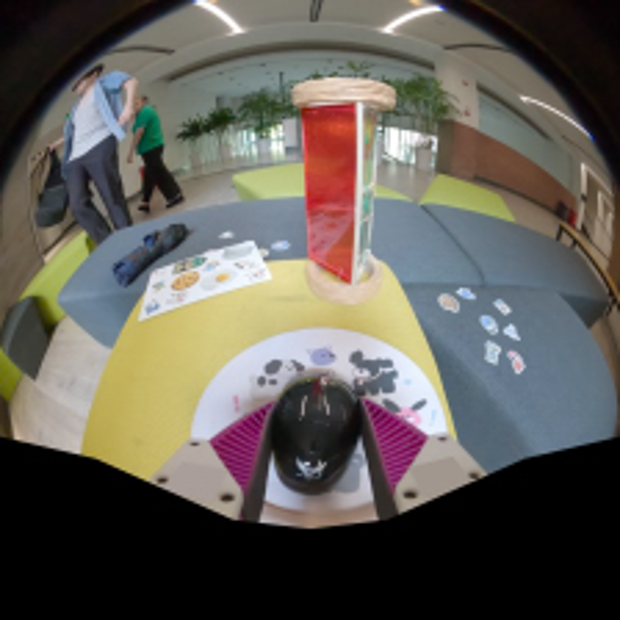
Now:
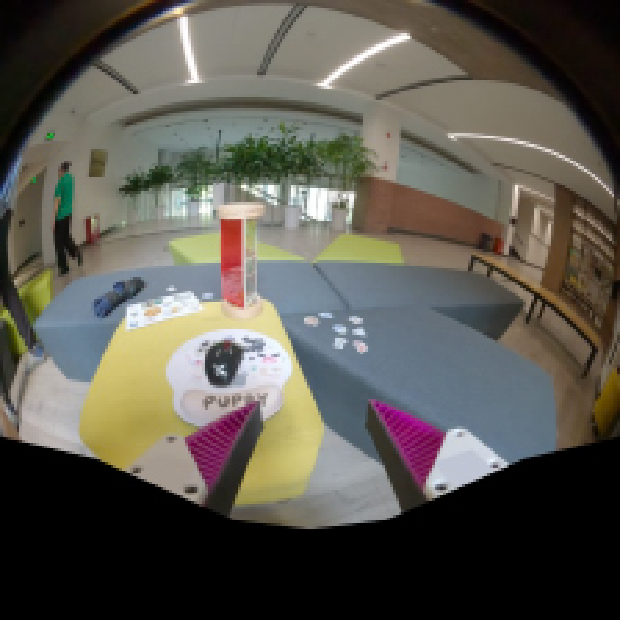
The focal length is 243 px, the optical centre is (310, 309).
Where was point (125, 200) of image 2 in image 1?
[185, 145]
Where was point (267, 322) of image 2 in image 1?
[391, 313]
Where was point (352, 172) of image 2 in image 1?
[435, 114]
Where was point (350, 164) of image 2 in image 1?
[431, 105]
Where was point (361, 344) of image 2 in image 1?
[517, 358]
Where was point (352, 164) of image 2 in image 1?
[434, 105]
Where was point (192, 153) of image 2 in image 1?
[254, 94]
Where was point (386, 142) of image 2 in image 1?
[464, 89]
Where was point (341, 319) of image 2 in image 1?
[486, 305]
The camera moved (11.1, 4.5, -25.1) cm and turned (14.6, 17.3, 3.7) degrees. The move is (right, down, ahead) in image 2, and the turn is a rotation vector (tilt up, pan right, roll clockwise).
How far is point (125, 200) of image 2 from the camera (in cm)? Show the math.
In image 1: (185, 145)
Lens distortion: too large to triangulate
Depth by eye: about 446.5 cm
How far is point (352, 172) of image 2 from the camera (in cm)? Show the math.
In image 1: (435, 114)
Lens distortion: too large to triangulate
Depth by eye: about 388.9 cm
